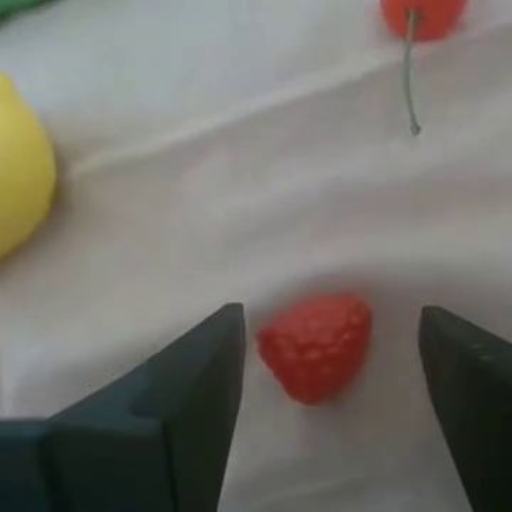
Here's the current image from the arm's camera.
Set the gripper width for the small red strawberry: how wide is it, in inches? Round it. 1
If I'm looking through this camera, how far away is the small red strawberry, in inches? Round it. 4
